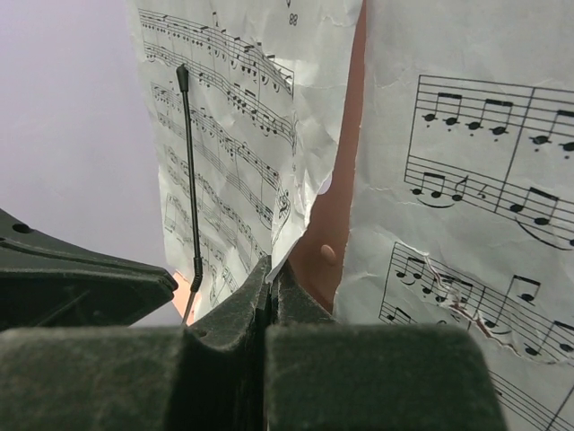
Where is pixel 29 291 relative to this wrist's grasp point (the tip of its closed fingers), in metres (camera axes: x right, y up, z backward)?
(-0.110, -0.013, -0.006)

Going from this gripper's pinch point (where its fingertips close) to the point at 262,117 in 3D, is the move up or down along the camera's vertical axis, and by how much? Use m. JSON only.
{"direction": "up", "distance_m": 0.058}

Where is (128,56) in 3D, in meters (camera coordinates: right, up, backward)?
(-0.242, 0.243, -0.522)

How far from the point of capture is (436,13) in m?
0.069

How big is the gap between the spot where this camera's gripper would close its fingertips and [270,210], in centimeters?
2.3

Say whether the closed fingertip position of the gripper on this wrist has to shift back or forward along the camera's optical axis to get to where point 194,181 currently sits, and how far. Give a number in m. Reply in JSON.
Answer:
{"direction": "forward", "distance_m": 0.074}

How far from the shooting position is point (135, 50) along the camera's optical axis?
0.225 m

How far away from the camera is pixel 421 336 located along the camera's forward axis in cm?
3.2

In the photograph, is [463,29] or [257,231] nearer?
[463,29]

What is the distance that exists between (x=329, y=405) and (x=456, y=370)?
0.011 metres

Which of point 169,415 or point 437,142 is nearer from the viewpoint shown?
point 169,415

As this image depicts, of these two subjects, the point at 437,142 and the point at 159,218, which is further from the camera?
the point at 159,218

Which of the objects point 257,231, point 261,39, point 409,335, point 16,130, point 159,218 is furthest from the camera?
point 159,218

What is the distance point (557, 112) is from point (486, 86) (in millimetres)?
13

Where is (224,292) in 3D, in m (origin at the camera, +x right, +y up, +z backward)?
(-0.040, -0.046, -0.218)

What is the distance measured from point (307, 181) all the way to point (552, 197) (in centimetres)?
6.5

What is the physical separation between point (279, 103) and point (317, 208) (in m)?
0.039

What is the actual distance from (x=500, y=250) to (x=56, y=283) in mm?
171

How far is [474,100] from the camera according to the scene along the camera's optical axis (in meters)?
0.069

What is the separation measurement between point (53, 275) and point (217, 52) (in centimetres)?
12.0

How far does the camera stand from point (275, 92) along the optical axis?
0.398 feet

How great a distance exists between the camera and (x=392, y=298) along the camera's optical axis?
0.333ft

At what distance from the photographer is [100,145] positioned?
556mm

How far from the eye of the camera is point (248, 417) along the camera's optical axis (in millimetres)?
68

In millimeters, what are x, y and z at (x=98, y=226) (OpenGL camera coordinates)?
(-335, -15, -610)

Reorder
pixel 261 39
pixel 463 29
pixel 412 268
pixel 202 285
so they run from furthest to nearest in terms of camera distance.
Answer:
pixel 202 285, pixel 261 39, pixel 412 268, pixel 463 29

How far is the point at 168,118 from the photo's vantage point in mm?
224
